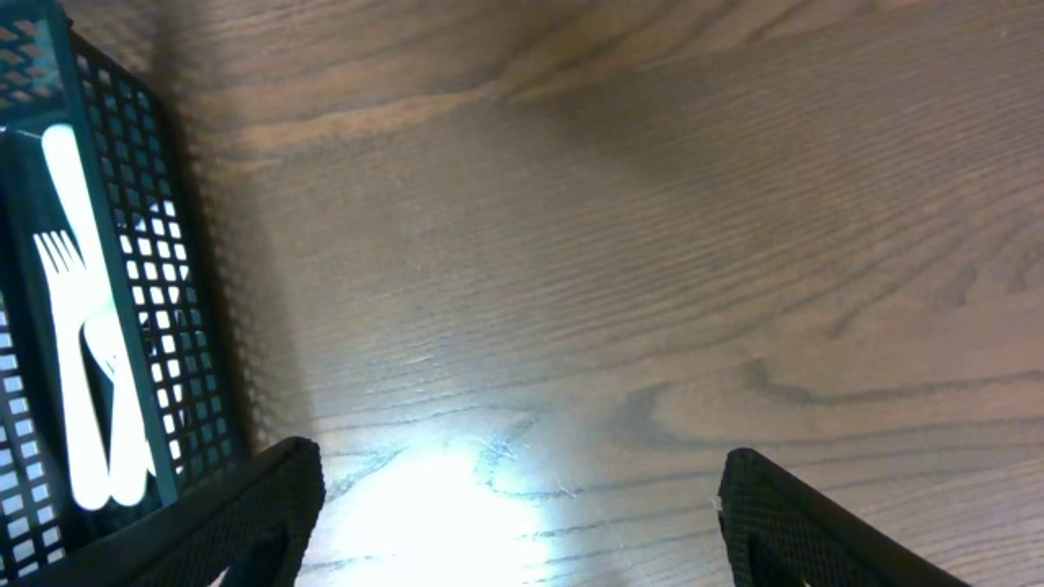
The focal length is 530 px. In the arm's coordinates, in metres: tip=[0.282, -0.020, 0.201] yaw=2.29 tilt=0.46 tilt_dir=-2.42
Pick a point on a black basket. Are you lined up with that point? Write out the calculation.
Black basket: at (67, 87)
Where the gripper would land: (519, 363)
Error right in the picture ≈ -0.193 m
Error up in the picture ≈ 0.124 m
Picture right, in the arm's axes = (cos(yaw), sin(yaw)) = (cos(2.29), sin(2.29)) = (-0.659, 0.752)
Picture up, in the arm's axes = (-sin(yaw), cos(yaw)) = (-0.752, -0.659)
Move = error right × picture right + error up × picture up = -0.193 × (-0.659, 0.752) + 0.124 × (-0.752, -0.659) = (0.034, -0.227) m
New position = tip + move = (0.282, -0.020) + (0.034, -0.227) = (0.316, -0.247) m
Length of the move = √(0.034² + (-0.227)²) = 0.230 m
Lined up (within 0.02 m)? 0.230 ≥ 0.02, so no
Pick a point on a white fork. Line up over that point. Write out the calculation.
White fork: at (67, 274)
Where the gripper would land: (519, 363)
Error right in the picture ≈ -0.255 m
Error up in the picture ≈ 0.048 m
Picture right, in the arm's axes = (cos(yaw), sin(yaw)) = (cos(2.29), sin(2.29)) = (-0.659, 0.752)
Picture up, in the arm's axes = (-sin(yaw), cos(yaw)) = (-0.752, -0.659)
Move = error right × picture right + error up × picture up = -0.255 × (-0.659, 0.752) + 0.048 × (-0.752, -0.659) = (0.132, -0.223) m
New position = tip + move = (0.282, -0.020) + (0.132, -0.223) = (0.414, -0.243) m
Length of the move = √(0.132² + (-0.223)²) = 0.259 m
Lined up to begin with (within 0.02 m)? 0.259 ≥ 0.02, so no
